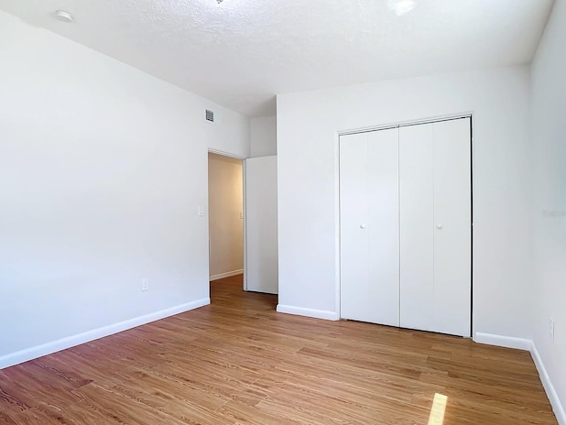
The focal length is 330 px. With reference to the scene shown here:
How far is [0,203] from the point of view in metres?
2.30

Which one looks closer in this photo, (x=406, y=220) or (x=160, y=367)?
(x=160, y=367)

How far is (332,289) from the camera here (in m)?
3.52

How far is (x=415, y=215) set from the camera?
3.17 metres

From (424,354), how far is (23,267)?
316 centimetres

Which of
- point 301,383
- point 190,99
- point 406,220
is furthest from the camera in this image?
point 190,99

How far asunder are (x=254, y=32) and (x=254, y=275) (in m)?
3.32

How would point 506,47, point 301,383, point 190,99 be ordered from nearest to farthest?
point 301,383 → point 506,47 → point 190,99

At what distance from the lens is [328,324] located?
3355mm

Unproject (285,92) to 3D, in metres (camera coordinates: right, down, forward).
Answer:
(0.03, -1.38, 3.76)

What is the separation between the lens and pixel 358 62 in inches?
116

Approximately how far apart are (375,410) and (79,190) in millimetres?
2761

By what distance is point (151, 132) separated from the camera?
3.41 m

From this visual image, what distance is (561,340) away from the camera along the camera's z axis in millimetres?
1757

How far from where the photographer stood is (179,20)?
235 cm

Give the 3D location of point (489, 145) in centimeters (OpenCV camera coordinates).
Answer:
(181, -59, 285)

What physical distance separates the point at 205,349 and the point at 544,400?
232 cm

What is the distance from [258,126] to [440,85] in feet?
8.42

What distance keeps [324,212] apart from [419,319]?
4.65ft

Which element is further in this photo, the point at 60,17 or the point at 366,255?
the point at 366,255

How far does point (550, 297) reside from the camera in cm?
203

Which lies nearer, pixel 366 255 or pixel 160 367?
pixel 160 367

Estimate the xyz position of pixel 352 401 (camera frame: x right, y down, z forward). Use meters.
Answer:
(0.41, 1.12, 1.92)
